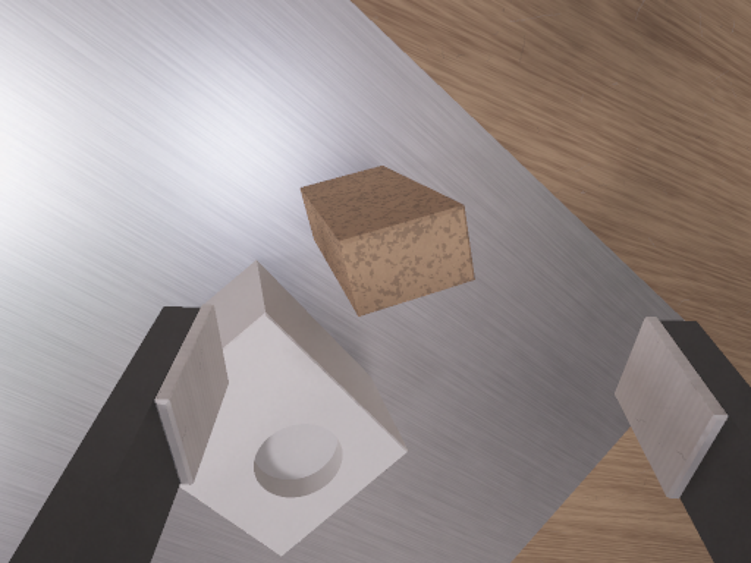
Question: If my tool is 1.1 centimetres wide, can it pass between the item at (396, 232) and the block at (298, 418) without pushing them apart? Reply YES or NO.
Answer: YES

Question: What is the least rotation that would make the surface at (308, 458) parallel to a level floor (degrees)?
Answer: ~0°

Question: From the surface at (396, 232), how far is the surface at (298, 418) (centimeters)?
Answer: ~6.9 centimetres

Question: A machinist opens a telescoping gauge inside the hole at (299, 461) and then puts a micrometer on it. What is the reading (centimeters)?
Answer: ~2.7 centimetres

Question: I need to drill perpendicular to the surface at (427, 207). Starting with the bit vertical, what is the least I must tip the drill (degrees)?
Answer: ~89°

